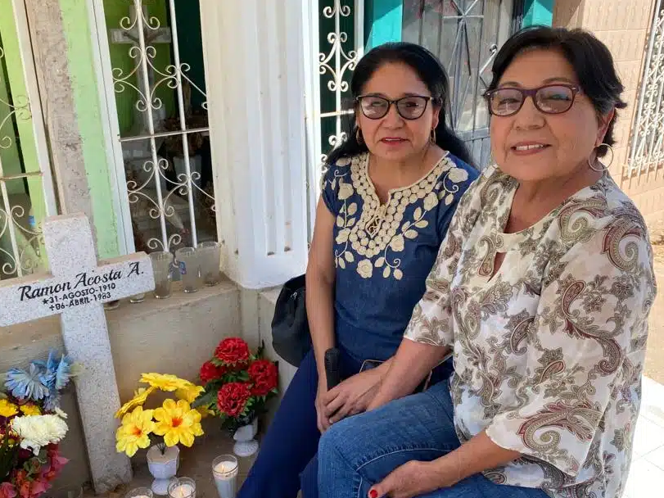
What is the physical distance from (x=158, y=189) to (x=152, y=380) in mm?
748

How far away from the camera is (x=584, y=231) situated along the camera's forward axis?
1.19 m

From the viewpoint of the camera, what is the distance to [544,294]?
48.3 inches

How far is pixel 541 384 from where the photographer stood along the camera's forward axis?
1210 mm

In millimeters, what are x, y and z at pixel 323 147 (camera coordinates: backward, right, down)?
(-3433, -44, -554)

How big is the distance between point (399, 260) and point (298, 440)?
2.06ft

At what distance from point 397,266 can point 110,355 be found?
1184mm

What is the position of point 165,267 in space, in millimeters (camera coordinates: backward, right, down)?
(-2581, -679, 75)

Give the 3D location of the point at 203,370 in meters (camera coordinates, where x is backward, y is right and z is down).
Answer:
(-2.56, -0.52, 0.49)

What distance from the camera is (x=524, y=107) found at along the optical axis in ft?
4.08

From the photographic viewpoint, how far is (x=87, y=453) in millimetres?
2420

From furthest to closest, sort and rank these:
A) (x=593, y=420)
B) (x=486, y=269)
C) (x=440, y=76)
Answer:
(x=440, y=76), (x=486, y=269), (x=593, y=420)

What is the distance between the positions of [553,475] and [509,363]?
24cm

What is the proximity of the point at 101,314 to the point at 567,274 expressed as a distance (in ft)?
5.46

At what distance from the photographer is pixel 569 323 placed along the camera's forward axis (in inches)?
46.1

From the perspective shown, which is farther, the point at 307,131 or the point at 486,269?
the point at 307,131

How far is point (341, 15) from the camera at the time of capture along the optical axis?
3.17 metres

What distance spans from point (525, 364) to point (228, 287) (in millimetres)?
1630

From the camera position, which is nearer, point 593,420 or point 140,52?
point 593,420

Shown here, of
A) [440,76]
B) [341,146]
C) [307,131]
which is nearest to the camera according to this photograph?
[440,76]

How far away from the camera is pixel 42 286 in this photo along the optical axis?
81.9 inches

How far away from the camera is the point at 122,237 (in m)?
2.64

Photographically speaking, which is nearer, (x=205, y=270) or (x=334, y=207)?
(x=334, y=207)
